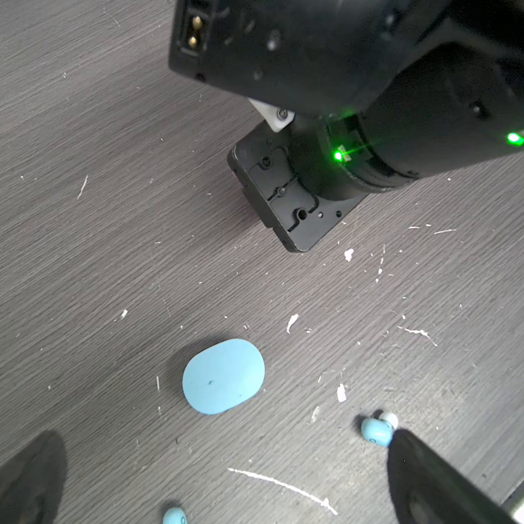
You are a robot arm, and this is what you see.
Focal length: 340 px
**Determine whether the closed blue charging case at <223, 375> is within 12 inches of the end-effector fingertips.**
yes

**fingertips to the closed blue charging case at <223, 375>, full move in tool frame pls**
right: 0.1 inches, then down: 3.1 inches, then forward: 4.3 inches

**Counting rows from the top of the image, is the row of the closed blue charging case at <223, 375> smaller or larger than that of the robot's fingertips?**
smaller

